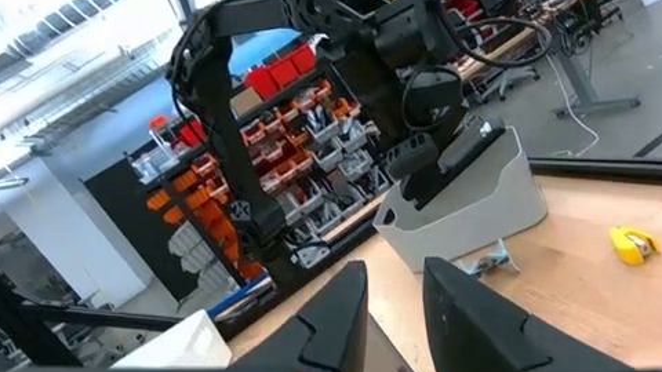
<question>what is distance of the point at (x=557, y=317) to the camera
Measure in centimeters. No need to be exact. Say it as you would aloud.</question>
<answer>Thirty-five centimetres</answer>
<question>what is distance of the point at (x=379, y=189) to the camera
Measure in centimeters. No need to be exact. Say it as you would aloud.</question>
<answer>Two hundred forty-six centimetres</answer>
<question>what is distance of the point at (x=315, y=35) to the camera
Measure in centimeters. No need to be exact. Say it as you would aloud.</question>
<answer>Fifty-three centimetres</answer>
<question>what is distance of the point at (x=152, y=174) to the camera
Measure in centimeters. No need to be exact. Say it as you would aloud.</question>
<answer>Two hundred eighty-four centimetres</answer>
